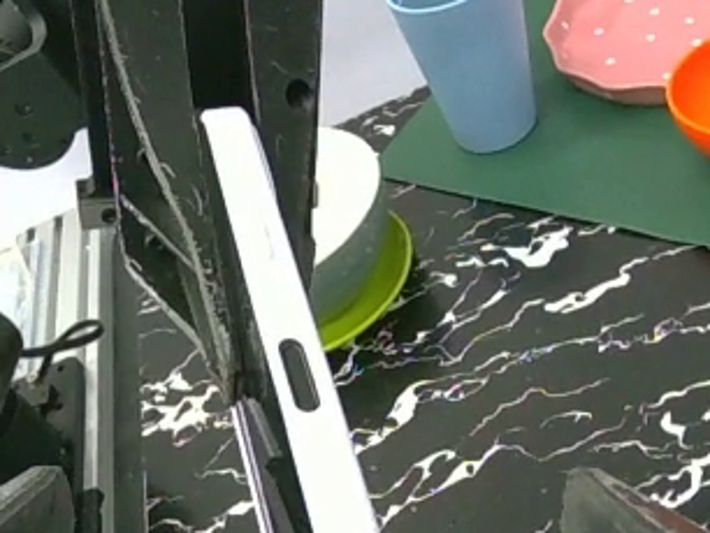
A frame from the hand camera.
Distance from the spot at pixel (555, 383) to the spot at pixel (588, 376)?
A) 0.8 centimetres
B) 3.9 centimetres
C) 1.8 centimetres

C)

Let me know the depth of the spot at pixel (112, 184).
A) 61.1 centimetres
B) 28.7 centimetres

B)

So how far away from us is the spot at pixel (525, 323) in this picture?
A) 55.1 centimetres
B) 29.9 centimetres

A)

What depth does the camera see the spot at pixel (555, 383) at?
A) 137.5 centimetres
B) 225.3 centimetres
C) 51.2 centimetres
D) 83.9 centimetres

C)

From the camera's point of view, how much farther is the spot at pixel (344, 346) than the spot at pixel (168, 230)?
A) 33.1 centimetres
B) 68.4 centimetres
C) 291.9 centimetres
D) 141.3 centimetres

A)

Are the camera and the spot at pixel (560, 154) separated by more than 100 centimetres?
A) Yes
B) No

B)

